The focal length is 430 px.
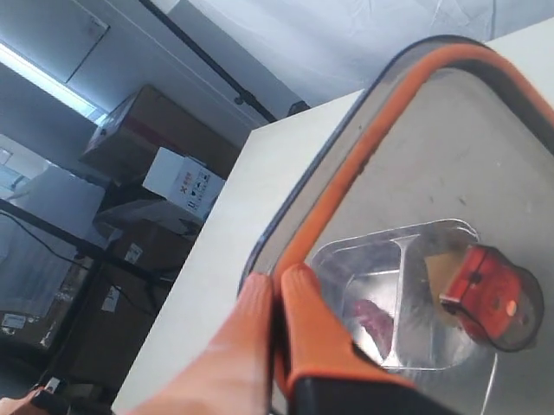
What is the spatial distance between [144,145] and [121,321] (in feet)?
2.28

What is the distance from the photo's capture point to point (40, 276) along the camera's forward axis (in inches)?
61.73

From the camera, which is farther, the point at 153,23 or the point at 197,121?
the point at 197,121

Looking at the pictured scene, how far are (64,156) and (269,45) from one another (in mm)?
1330

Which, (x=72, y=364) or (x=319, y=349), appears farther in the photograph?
(x=72, y=364)

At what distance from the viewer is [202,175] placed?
1.67 metres

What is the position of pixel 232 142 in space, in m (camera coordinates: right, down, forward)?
(-0.187, -0.202, 1.847)

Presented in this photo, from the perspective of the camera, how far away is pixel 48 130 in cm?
190.0

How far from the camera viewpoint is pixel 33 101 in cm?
186.3

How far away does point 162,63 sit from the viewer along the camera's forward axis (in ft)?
5.03

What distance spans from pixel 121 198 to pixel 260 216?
113.3cm

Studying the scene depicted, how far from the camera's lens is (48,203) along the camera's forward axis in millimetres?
1677

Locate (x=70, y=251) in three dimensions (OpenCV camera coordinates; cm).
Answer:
(-77.1, 23.5, 161.7)

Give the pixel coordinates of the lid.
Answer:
[450, 165]

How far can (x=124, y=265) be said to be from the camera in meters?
1.66

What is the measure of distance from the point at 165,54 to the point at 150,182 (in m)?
0.46

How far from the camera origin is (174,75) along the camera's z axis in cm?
157.3
